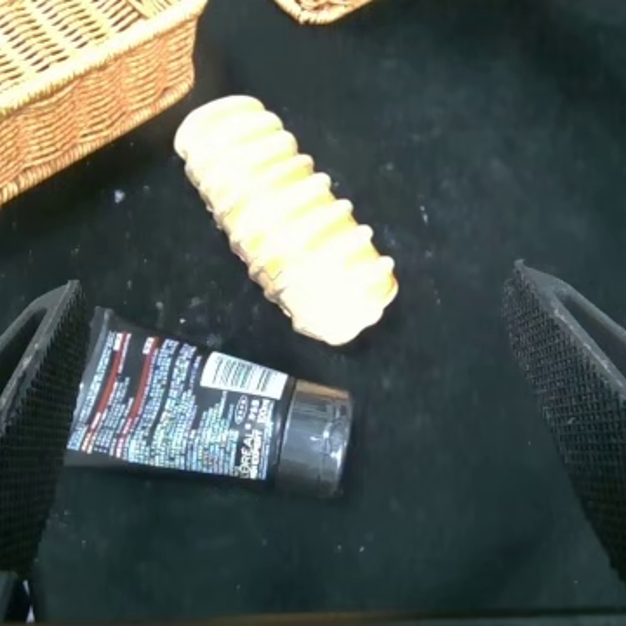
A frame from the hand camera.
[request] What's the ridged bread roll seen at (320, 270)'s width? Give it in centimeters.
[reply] Around 6.2 cm across.
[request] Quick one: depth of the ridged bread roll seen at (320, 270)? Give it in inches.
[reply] The depth is 10.7 in.
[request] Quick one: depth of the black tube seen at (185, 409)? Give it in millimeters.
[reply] Estimated at 243 mm.
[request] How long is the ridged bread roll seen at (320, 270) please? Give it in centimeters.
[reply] close to 14.3 cm
